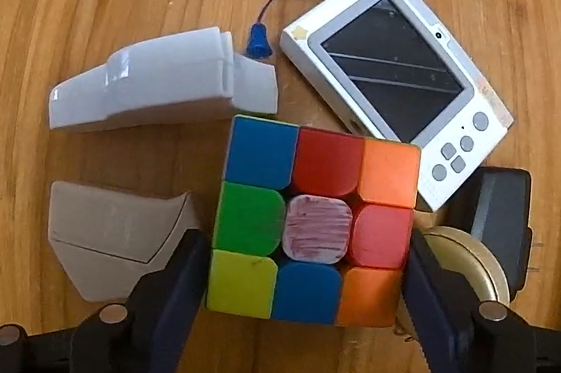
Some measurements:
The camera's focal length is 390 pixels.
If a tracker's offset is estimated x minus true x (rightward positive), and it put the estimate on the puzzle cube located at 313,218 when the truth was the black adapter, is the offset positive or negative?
negative
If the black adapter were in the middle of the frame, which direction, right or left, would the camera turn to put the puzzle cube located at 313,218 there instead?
left
